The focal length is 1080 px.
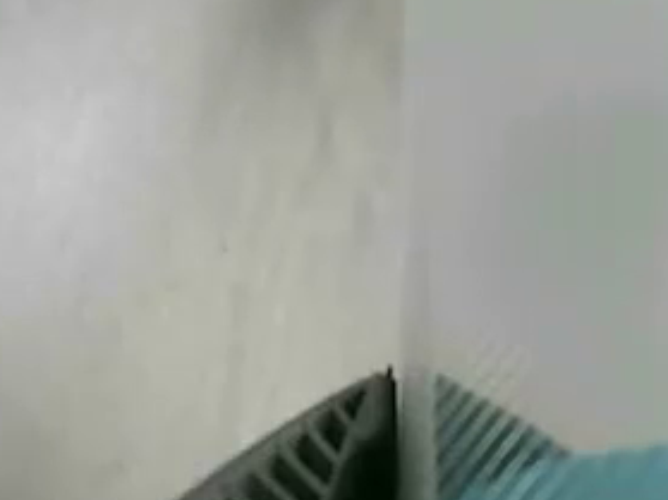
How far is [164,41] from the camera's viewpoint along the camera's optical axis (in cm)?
25.8

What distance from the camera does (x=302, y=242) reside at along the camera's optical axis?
0.264 meters

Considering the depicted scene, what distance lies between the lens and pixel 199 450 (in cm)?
27.9

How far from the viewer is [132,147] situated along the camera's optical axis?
26.5 cm

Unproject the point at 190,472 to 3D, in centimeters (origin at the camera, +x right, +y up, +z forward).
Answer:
(-3.5, -5.6, 28.1)

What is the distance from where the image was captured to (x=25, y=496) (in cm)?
28.8

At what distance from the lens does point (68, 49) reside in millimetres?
262

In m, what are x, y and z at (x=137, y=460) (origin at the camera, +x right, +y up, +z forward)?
(-0.048, -0.052, 0.282)

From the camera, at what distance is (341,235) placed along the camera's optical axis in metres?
0.262

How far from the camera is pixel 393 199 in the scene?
10.17 inches

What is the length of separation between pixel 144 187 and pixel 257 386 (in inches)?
2.20

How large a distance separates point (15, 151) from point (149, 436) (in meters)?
0.077

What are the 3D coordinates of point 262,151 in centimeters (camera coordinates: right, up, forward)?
(-1.7, 2.3, 26.1)

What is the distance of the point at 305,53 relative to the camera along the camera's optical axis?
25.4 centimetres
